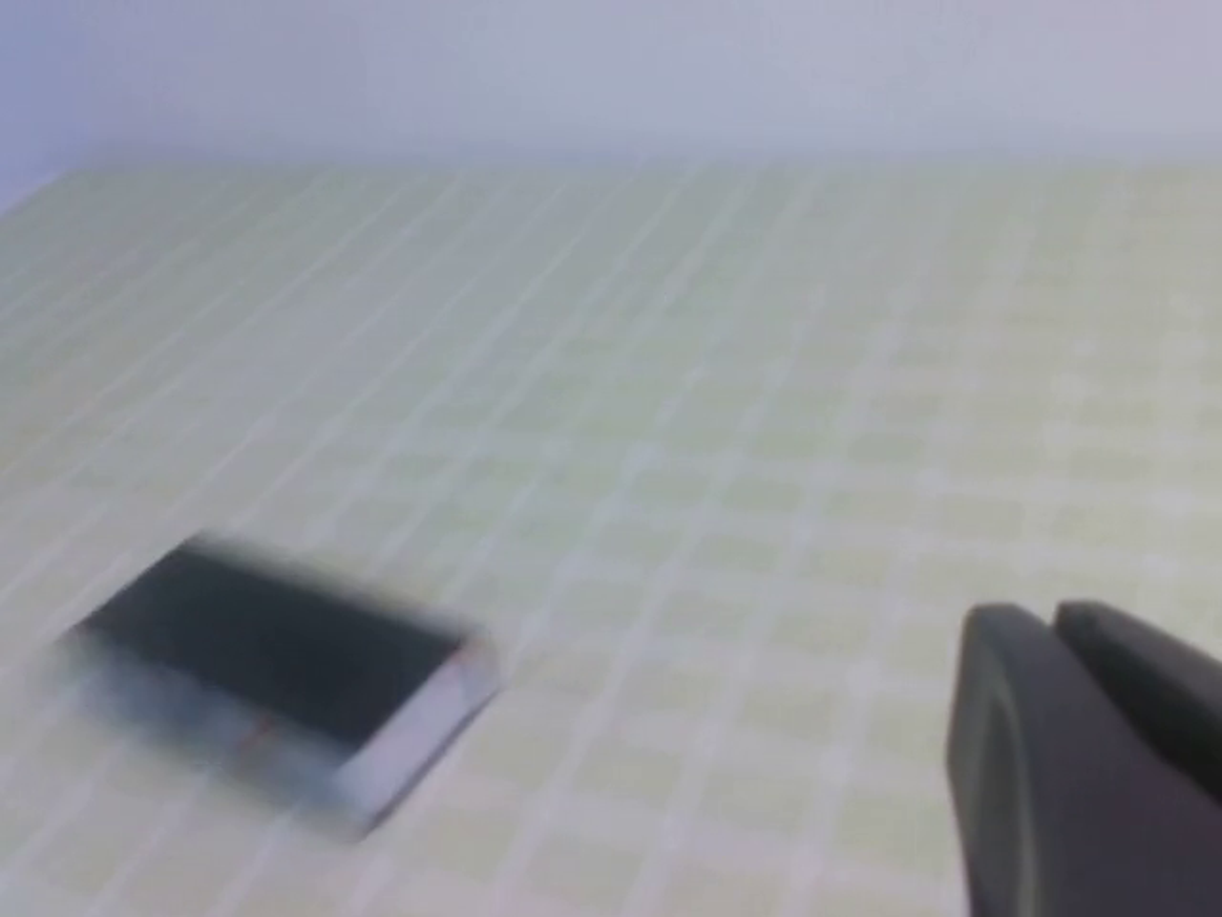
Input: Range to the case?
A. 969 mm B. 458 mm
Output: B. 458 mm
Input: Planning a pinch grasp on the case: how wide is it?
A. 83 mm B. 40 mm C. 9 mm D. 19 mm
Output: A. 83 mm
